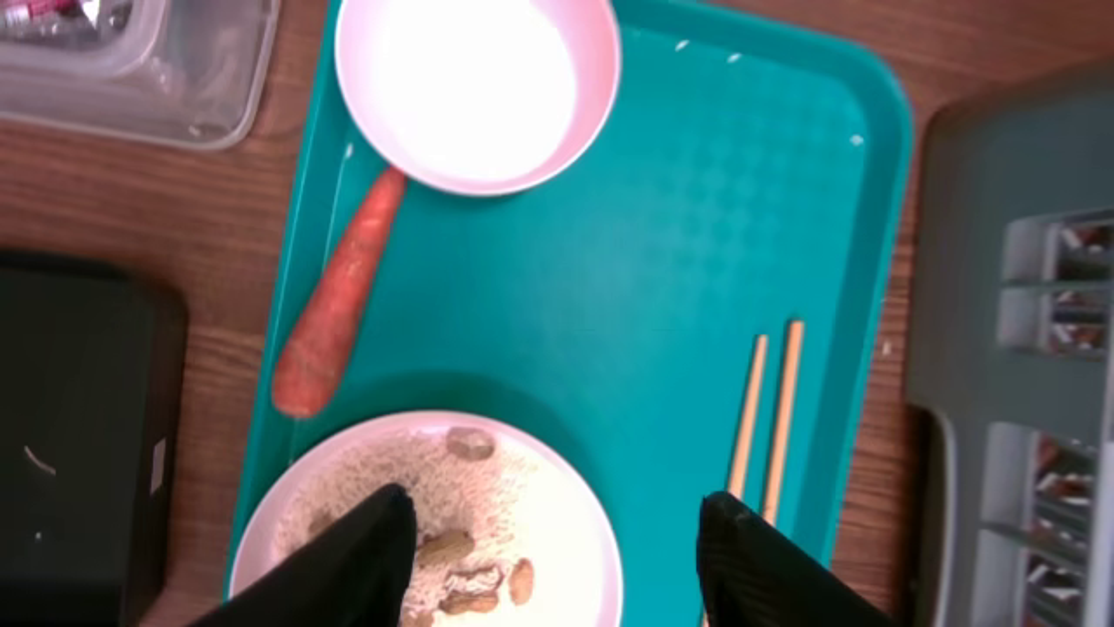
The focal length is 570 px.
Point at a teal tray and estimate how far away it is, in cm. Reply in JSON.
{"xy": [578, 296], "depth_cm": 29.4}
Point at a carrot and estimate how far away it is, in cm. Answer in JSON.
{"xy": [310, 366], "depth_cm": 25.3}
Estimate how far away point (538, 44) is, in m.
0.268
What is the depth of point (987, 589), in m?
0.266
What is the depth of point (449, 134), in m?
0.271
